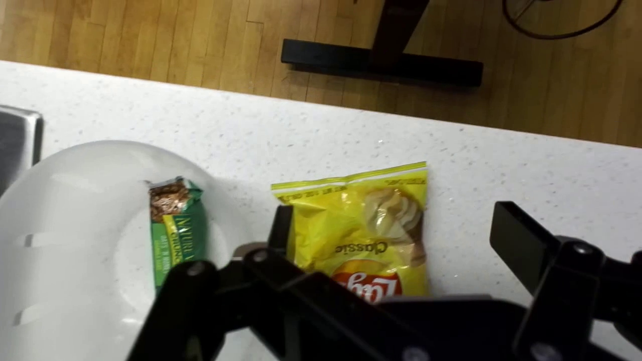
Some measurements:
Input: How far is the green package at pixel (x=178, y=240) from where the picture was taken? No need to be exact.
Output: approximately 0.30 metres
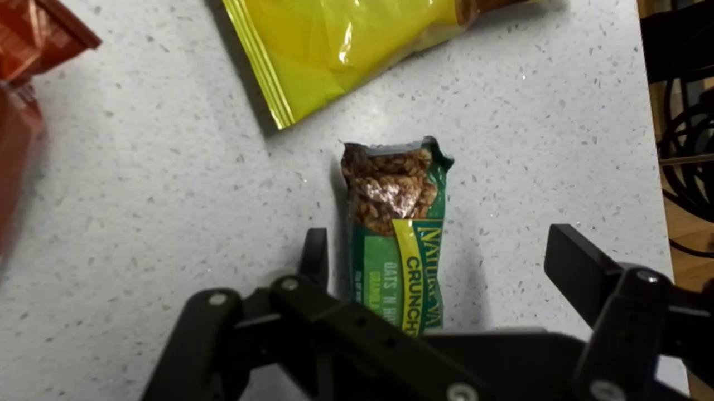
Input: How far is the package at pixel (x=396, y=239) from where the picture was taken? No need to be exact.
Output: approximately 0.17 metres
